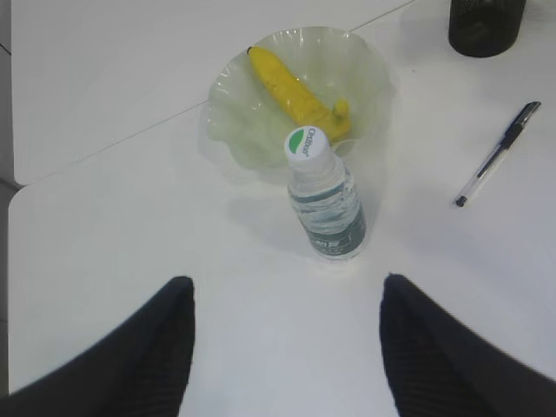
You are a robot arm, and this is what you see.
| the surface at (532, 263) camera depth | 40 cm |
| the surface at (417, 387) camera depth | 9 cm |
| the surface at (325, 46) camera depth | 55 cm |
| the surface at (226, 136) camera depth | 51 cm |
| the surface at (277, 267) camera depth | 46 cm |
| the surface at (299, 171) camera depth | 31 cm |
